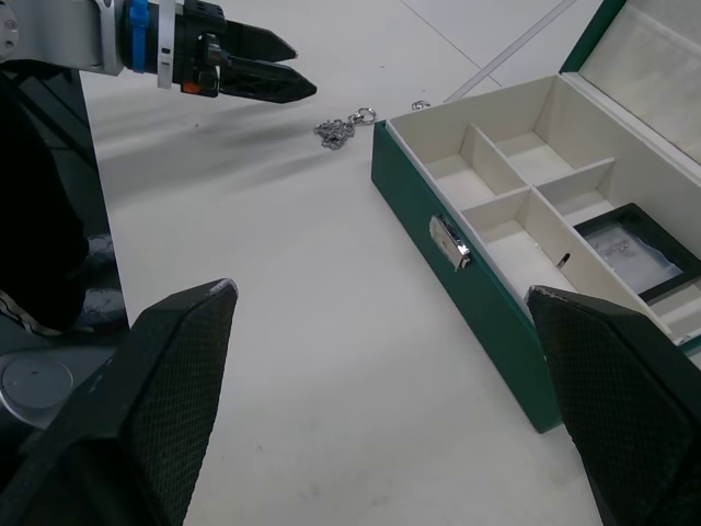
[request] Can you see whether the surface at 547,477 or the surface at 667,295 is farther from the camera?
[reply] The surface at 667,295, I'd say.
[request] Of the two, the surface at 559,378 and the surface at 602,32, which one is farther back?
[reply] The surface at 602,32 is the farther one.
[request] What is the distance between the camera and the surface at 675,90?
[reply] About 291 mm from the camera.
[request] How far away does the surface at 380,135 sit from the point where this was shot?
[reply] The depth is 308 mm.
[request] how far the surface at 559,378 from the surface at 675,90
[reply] I'd say 305 mm.
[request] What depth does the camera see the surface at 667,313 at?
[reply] It's 275 mm away.
